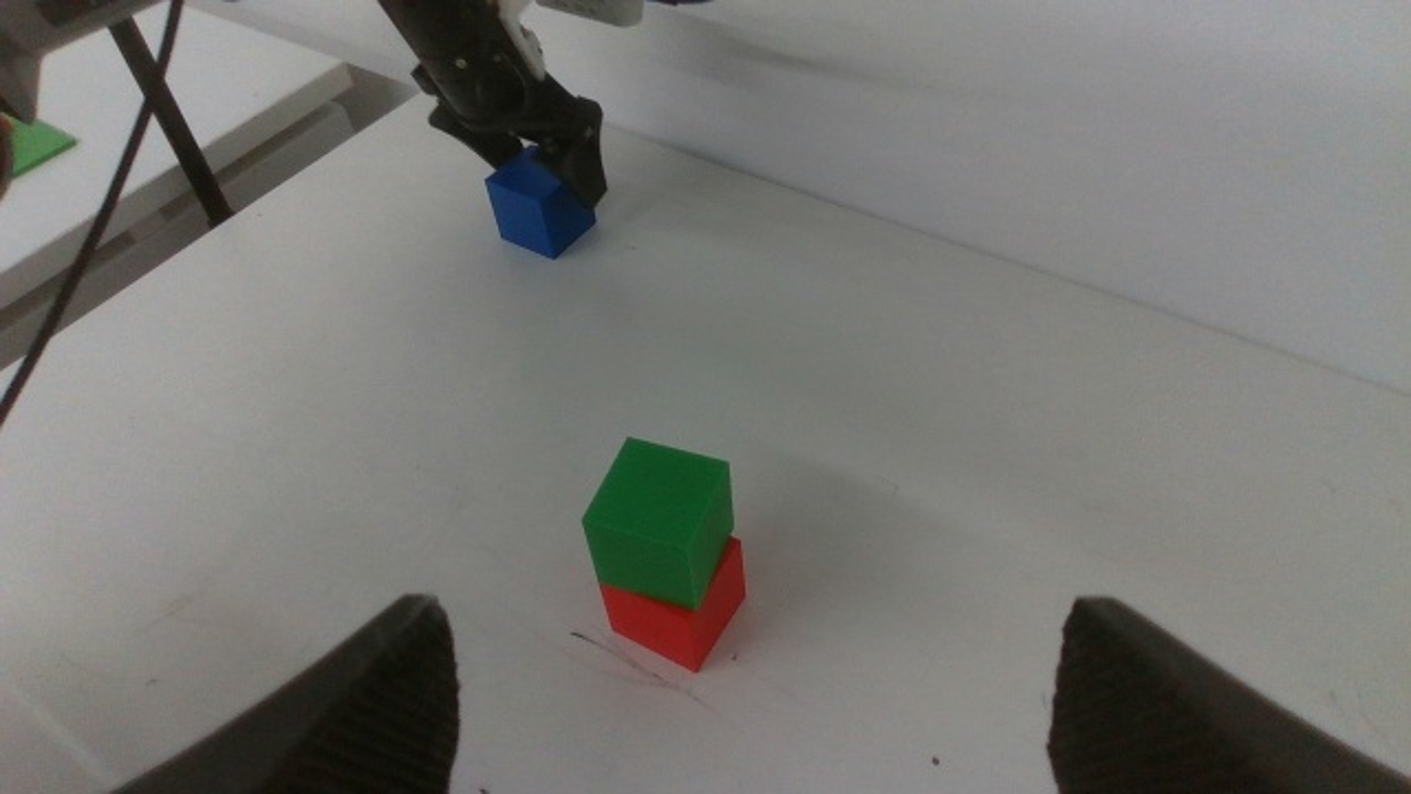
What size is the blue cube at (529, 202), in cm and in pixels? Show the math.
Real span ≈ 7.0 cm
Edge pixels: (498, 168), (567, 245)
Apparent span = sqrt((567 - 498)^2 + (245 - 168)^2) = 103 px
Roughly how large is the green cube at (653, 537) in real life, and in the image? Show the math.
Real span ≈ 6.7 cm
Edge pixels: (637, 591), (679, 451)
Apparent span = sqrt((679 - 637)^2 + (591 - 451)^2) = 146 px
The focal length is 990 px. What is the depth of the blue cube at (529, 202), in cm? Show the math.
Depth = focal length * real span / apparent span = 990 * 7.0 / 103 = 67.3 cm
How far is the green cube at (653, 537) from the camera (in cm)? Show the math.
Depth = focal length * real span / apparent span = 990 * 6.7 / 146 = 45.4 cm
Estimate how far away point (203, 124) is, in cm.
87.3
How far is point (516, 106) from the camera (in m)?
0.604
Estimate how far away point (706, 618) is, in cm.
46.5
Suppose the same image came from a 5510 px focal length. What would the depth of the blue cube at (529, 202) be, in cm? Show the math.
Depth = focal length * real span / apparent span = 5510 * 7.0 / 103 = 374.5 cm
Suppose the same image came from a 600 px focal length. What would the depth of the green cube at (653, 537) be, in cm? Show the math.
Depth = focal length * real span / apparent span = 600 * 6.7 / 146 = 27.5 cm
